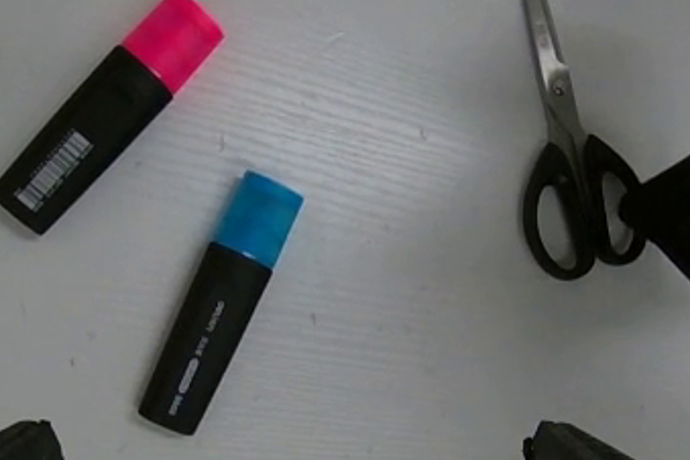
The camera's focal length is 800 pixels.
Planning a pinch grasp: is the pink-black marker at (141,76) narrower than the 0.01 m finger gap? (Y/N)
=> N
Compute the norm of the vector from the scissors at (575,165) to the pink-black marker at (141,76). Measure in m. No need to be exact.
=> 0.19
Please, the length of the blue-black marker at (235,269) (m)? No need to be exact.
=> 0.10
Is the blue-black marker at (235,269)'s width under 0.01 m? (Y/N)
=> N
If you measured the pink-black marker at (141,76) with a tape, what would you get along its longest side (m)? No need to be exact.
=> 0.10
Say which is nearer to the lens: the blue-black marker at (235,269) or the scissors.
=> blue-black marker
